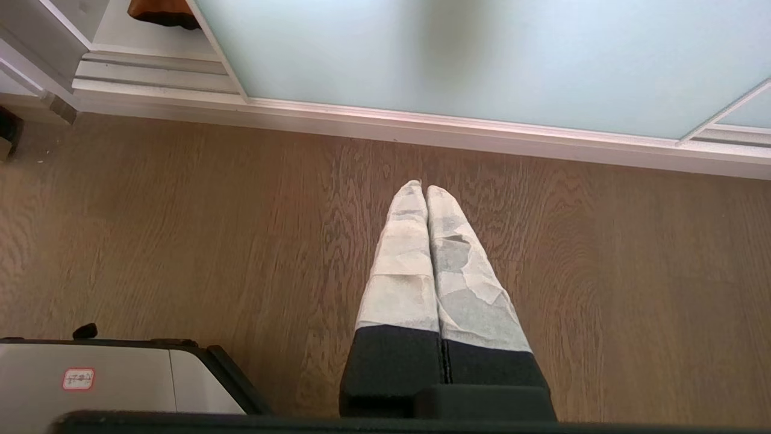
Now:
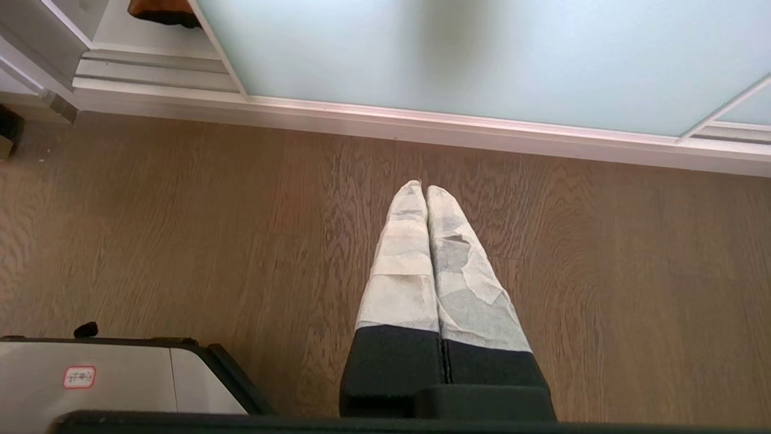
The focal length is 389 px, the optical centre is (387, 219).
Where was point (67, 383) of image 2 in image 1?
[66, 385]
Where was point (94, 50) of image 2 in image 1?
[93, 51]
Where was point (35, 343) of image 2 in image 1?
[33, 346]
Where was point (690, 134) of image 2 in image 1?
[690, 136]
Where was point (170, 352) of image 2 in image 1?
[169, 353]
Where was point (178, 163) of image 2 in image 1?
[178, 164]
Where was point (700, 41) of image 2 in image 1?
[700, 45]
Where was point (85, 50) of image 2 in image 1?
[85, 52]
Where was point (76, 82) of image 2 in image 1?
[75, 83]
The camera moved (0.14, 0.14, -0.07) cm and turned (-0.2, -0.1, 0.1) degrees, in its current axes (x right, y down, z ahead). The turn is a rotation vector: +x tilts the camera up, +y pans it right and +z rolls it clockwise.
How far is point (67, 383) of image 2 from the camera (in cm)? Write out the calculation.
Same point in image 1: (66, 385)
Lens distortion: small
Corrected for the turn = (66, 385) rotated by (0.2, 0.1, -0.1) degrees = (68, 384)
Shift in x = 68 - 67 = 1 px, too small to triangulate
Depth: about 43.7 cm
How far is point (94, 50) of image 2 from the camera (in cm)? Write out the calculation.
Same point in image 1: (93, 51)
Lens distortion: small
Corrected for the turn = (93, 51) rotated by (0.2, 0.1, -0.1) degrees = (93, 50)
Shift in x = 93 - 94 = -1 px, too small to triangulate
Depth: about 79.7 cm
